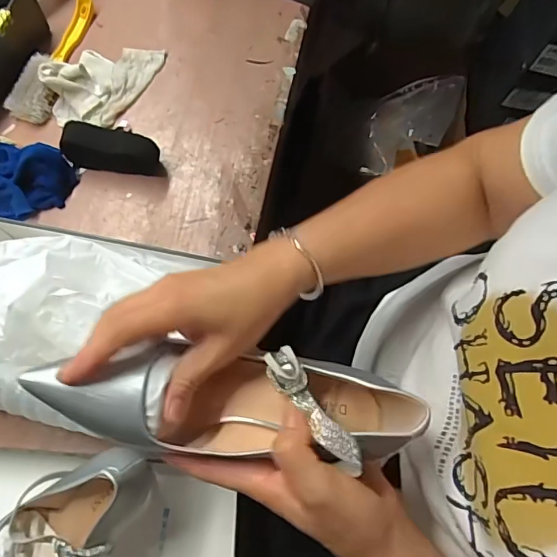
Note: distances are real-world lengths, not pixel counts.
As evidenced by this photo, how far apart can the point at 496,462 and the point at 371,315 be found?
25.7 centimetres

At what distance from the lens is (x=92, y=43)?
637 mm

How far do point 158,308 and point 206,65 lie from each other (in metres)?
0.51

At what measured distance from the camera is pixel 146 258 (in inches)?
18.24

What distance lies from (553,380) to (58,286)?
15.74 inches

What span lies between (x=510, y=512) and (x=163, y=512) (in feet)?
1.13

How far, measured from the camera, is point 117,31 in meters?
0.64

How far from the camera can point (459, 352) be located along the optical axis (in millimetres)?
321

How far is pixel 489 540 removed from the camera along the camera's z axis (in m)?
0.27

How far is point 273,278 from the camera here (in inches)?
12.33

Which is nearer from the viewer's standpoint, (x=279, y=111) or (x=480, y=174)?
(x=480, y=174)

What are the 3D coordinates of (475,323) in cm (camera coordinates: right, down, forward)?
(11.9, 2.5, 30.4)

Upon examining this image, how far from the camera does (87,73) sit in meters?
0.60

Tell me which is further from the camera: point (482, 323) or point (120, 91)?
point (120, 91)

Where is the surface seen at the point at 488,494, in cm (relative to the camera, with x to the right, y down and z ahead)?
(10.9, 11.2, 27.2)

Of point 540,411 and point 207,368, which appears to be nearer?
point 540,411

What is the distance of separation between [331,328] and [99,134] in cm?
36.5

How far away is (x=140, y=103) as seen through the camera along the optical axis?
62.6 centimetres

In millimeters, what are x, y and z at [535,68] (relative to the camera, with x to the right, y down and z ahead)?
(382, -320, 712)

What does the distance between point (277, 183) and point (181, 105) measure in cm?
38.3

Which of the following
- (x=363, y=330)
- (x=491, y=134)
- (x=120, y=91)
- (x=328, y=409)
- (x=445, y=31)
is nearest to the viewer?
(x=328, y=409)

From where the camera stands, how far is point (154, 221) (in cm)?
57.7

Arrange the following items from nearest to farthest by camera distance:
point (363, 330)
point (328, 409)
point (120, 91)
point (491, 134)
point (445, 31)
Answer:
1. point (328, 409)
2. point (491, 134)
3. point (363, 330)
4. point (120, 91)
5. point (445, 31)
